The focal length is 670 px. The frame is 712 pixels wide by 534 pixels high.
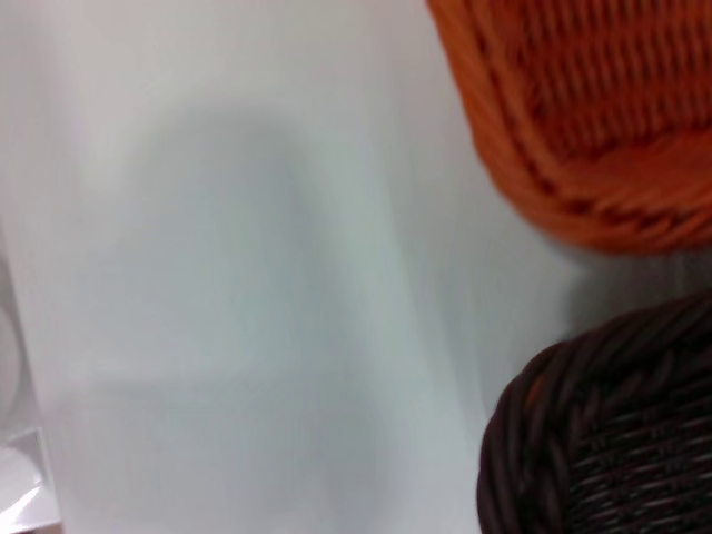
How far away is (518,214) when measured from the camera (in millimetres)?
256

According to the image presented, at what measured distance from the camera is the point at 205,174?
0.837 ft

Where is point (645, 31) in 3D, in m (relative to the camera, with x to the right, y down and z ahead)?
(0.106, -0.089, 0.256)

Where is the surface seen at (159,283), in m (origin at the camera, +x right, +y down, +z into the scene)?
(-0.076, 0.005, 0.253)

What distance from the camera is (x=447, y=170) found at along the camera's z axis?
10.10 inches

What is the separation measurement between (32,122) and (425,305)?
163mm

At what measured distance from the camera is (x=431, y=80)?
0.844 feet

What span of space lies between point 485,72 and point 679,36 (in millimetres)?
76

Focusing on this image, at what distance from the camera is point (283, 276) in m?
0.254

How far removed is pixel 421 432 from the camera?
0.253 meters

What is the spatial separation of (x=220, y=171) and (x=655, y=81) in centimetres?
16.7

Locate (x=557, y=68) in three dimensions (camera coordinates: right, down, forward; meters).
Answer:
(0.073, -0.076, 0.257)

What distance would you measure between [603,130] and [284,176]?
122mm

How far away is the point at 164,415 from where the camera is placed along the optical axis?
25.1 cm

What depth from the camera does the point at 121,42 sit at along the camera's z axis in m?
0.256

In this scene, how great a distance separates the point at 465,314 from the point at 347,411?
0.057 m

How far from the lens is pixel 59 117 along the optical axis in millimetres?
255

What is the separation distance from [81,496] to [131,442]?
0.026m
